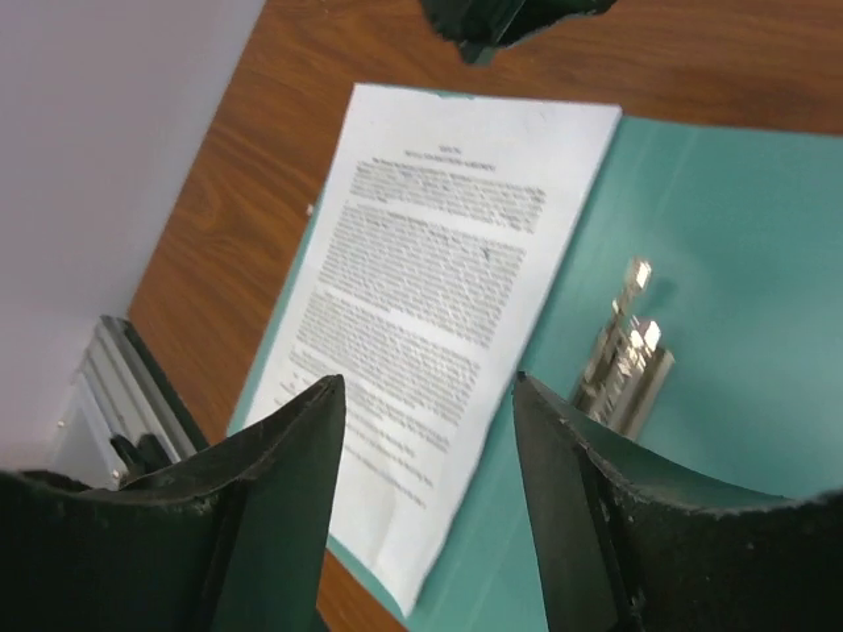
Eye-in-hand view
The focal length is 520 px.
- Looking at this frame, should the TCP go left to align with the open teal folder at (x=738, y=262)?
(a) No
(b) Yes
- a
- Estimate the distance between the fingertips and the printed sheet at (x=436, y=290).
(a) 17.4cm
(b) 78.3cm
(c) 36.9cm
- a
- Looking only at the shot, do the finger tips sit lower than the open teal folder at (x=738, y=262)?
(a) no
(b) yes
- b
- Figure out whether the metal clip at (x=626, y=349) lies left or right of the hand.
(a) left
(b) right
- b
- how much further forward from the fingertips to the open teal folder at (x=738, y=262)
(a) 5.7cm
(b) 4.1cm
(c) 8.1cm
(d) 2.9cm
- c
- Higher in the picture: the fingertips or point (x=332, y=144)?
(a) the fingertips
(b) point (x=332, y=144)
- b
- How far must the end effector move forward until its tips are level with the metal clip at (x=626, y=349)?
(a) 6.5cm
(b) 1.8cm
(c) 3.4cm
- a
